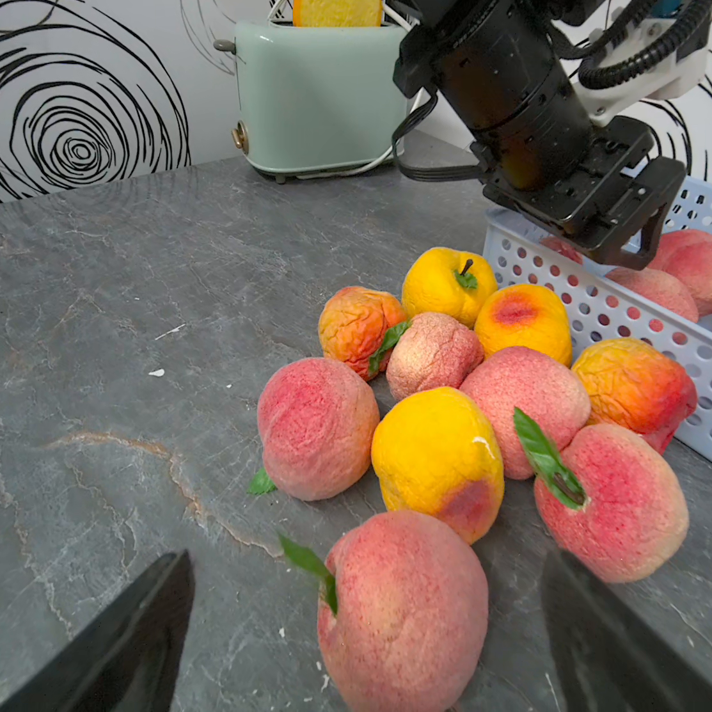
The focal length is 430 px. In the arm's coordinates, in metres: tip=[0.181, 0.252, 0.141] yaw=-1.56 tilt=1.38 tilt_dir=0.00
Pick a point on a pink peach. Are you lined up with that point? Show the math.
Pink peach: at (405, 608)
Spot straight below the gripper: (364, 697)
Offset right in the picture ≈ 0.014 m
Offset up in the picture ≈ 0.020 m
Picture right, in the arm's axes = (cos(yaw), sin(yaw)) = (cos(-1.56), sin(-1.56)) = (0.011, -1.000)
Picture up, in the arm's axes = (-sin(yaw), cos(yaw)) = (1.000, 0.011)
Move = offset right * picture right + offset up * picture up = 0.014 * (0.011, -1.000) + 0.020 * (1.000, 0.011) = (0.020, -0.014) m
Goal = tip + move = (0.181, 0.252) + (0.020, -0.014) = (0.201, 0.238) m
Distance to move = sqrt(0.020^2 + (-0.014)^2) = 0.024 m
Lined up (within 0.02 m)? 0.024 >= 0.02, so no
